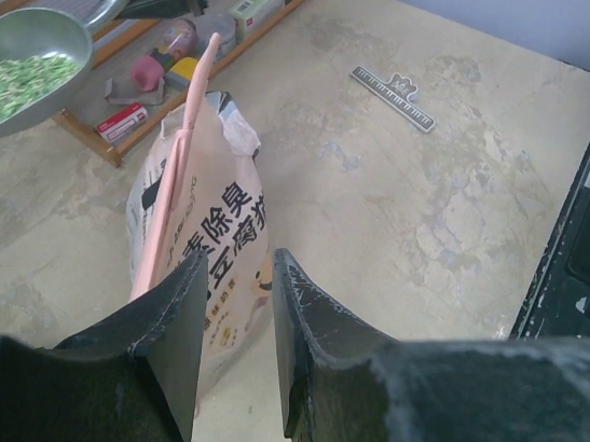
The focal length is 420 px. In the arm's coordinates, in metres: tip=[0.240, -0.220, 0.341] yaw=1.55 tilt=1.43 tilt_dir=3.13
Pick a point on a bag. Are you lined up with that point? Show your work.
Bag: at (195, 198)
Going straight down, the gripper lands at: (267, 394)
Gap right in the picture ≈ -0.041 m
Gap up in the picture ≈ 0.088 m
Picture right, in the arm's axes = (cos(yaw), sin(yaw)) = (cos(1.55), sin(1.55)) = (0.021, 1.000)
Picture up, in the arm's axes = (-sin(yaw), cos(yaw)) = (-1.000, 0.021)
Move = gap right * picture right + gap up * picture up = -0.041 * (0.021, 1.000) + 0.088 * (-1.000, 0.021) = (-0.089, -0.039) m
Target = tip + move = (0.240, -0.220) + (-0.089, -0.039) = (0.151, -0.259) m
Length of the move = sqrt((-0.089)^2 + (-0.039)^2) = 0.097 m
Lined up (within 0.02 m)? 0.097 >= 0.02, so no
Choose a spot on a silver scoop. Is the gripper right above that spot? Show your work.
Silver scoop: at (32, 31)
Going straight down, the gripper lands at: (267, 394)
Gap right in the picture ≈ -0.170 m
Gap up in the picture ≈ 0.216 m
Picture right, in the arm's axes = (cos(yaw), sin(yaw)) = (cos(1.55), sin(1.55)) = (0.021, 1.000)
Picture up, in the arm's axes = (-sin(yaw), cos(yaw)) = (-1.000, 0.021)
Move = gap right * picture right + gap up * picture up = -0.170 * (0.021, 1.000) + 0.216 * (-1.000, 0.021) = (-0.220, -0.165) m
Target = tip + move = (0.240, -0.220) + (-0.220, -0.165) = (0.020, -0.385) m
Length of the move = sqrt((-0.220)^2 + (-0.165)^2) = 0.275 m
Lined up (within 0.02 m)? 0.275 >= 0.02, so no
